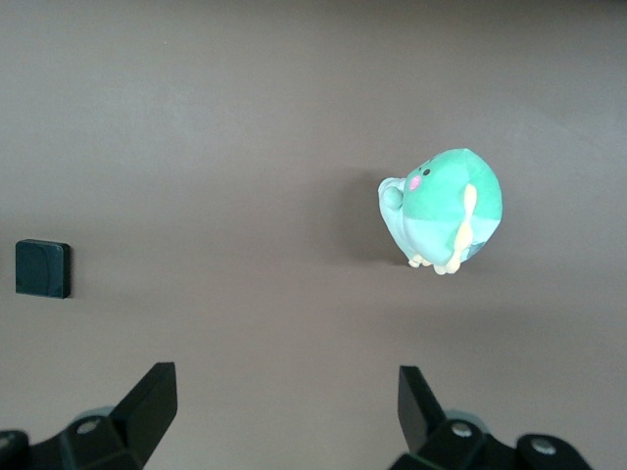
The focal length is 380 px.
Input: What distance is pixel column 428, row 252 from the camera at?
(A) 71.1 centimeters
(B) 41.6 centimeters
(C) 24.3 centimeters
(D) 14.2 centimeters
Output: (B) 41.6 centimeters
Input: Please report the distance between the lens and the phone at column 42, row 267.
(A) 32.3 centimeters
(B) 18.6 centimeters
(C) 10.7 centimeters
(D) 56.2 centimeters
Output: (D) 56.2 centimeters
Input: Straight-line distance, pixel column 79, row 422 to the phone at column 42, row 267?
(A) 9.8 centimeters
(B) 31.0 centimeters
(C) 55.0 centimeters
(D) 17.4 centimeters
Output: (C) 55.0 centimeters
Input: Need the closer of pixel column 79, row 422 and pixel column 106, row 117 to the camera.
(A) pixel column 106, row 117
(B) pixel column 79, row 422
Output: (B) pixel column 79, row 422
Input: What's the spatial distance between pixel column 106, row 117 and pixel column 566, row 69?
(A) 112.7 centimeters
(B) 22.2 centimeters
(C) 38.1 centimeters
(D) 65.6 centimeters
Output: (D) 65.6 centimeters
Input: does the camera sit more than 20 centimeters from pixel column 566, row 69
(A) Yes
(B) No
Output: (A) Yes
